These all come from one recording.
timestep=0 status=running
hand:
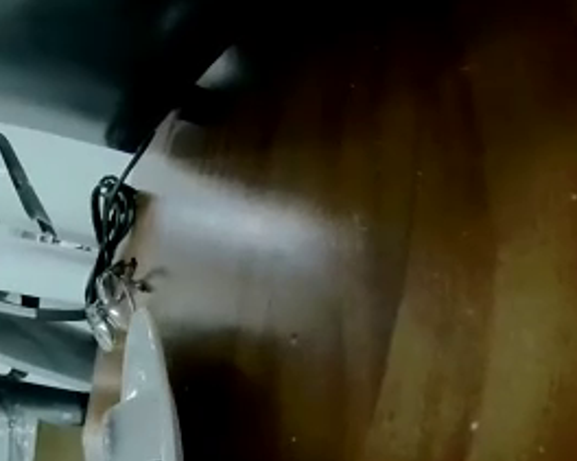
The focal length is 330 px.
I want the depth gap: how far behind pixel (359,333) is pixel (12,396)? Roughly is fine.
1459 mm, approximately.
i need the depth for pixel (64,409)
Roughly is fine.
1734 mm, roughly.
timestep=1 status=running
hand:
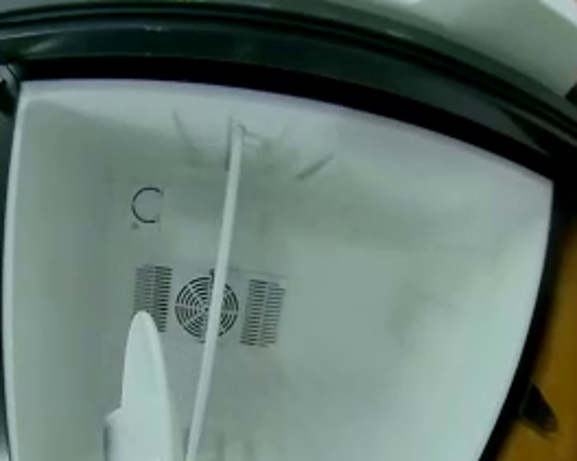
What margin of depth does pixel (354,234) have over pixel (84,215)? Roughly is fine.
By about 181 mm.
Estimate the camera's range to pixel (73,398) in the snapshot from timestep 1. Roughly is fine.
Its depth is about 332 mm.
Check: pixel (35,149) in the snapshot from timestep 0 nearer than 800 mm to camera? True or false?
false
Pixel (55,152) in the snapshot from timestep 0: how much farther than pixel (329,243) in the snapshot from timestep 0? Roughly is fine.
I'd say 979 mm.
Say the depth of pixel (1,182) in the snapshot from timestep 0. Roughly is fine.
1085 mm or so.
